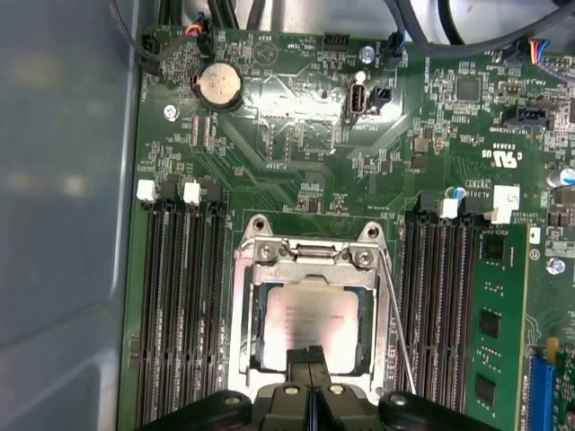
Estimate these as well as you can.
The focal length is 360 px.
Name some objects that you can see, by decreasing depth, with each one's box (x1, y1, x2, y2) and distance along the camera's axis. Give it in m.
1. green motherboard: [119, 29, 575, 431], 0.176 m
2. black RAM slot: [202, 212, 225, 396], 0.171 m
3. black RAM slot: [181, 212, 205, 407], 0.171 m
4. black RAM slot: [399, 215, 479, 411], 0.171 m
5. black RAM slot: [172, 211, 195, 409], 0.171 m
6. black RAM slot: [159, 212, 185, 416], 0.171 m
7. black RAM slot: [168, 211, 190, 412], 0.171 m
8. black RAM slot: [155, 213, 179, 418], 0.170 m
9. black RAM slot: [149, 212, 173, 420], 0.170 m
10. black RAM slot: [137, 210, 162, 427], 0.170 m
11. blue connector: [529, 357, 556, 431], 0.168 m
12. metal CPU socket frame: [228, 215, 391, 404], 0.166 m
13. black USB port: [349, 84, 367, 114], 0.164 m

